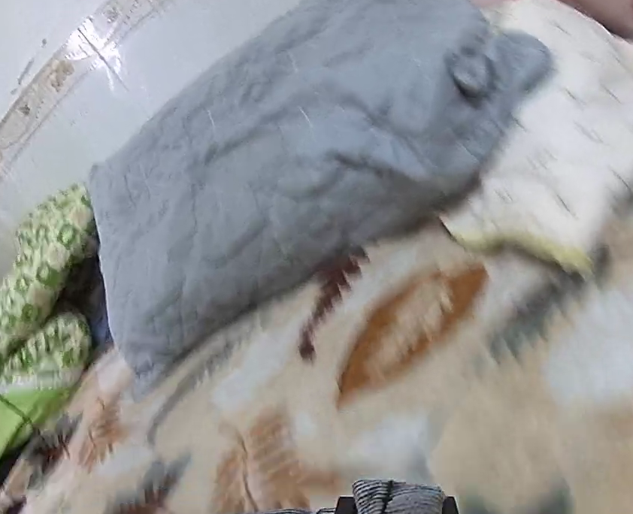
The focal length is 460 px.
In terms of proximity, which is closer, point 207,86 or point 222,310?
point 222,310

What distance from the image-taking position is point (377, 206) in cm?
47.1

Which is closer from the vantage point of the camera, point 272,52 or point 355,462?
point 355,462

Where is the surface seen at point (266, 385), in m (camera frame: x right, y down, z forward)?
(-0.050, 0.124, 0.437)

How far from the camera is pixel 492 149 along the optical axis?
1.335ft

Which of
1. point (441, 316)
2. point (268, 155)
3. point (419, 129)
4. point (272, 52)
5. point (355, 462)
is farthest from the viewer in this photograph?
point (272, 52)

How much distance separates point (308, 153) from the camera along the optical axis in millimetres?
473

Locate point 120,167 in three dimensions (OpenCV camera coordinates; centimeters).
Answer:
(-30.9, -15.7, 68.0)

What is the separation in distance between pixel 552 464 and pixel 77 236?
0.787m

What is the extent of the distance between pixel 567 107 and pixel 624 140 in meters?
0.058

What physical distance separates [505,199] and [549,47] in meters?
0.175

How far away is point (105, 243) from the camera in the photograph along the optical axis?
67.7 centimetres

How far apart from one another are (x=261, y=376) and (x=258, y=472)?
120 mm

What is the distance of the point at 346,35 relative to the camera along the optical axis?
0.514 m

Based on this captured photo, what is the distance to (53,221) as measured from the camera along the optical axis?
2.743 feet

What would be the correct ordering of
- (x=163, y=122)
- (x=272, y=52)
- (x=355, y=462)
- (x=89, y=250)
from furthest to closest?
(x=89, y=250) → (x=163, y=122) → (x=272, y=52) → (x=355, y=462)

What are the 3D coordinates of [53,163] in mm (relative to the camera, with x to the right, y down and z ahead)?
(-633, -267, 975)

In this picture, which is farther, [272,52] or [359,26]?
[272,52]

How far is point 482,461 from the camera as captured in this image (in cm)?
23.0

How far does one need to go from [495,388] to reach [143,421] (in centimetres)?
45.4

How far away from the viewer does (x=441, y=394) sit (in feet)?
0.998

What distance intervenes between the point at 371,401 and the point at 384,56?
0.350 meters

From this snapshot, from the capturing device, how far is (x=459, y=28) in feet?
1.393
